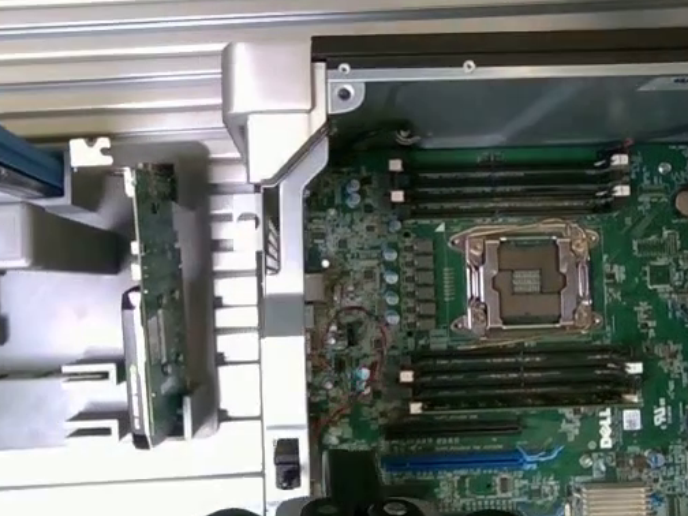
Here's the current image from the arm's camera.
**Question:** Point x=277, y=262 and the case at pixel x=270, y=112: distance?
a) 18.1 cm b) 10.5 cm c) 6.1 cm
**Answer:** c)

**Question:** Which of the two, the grey holder at pixel x=38, y=294 or the case at pixel x=270, y=112, is further from the camera?
a) the case b) the grey holder
**Answer:** b)

**Question:** Give me the direct distance from point x=367, y=120 to the gpu at pixel x=156, y=299.
a) 15.7 cm b) 30.8 cm c) 21.9 cm d) 43.1 cm
**Answer:** a)

**Question:** I need to know which of the gpu at pixel x=156, y=299 and point x=258, y=485 is farther from the camera.
a) the gpu at pixel x=156, y=299 b) point x=258, y=485
**Answer:** b)

**Question:** Which is farther away in this picture, point x=366, y=89 or point x=116, y=206?
a) point x=366, y=89 b) point x=116, y=206
**Answer:** b)

**Question:** is point x=141, y=111 closer than 20 cm to the camera
a) No b) Yes
**Answer:** a)

**Question:** What is the depth value of point x=277, y=262?
a) 78.3 cm b) 22.4 cm c) 12.0 cm d) 41.9 cm
**Answer:** b)

**Question:** Who's farther from the camera here, point x=227, y=328 or point x=367, y=120?
a) point x=367, y=120 b) point x=227, y=328
**Answer:** b)

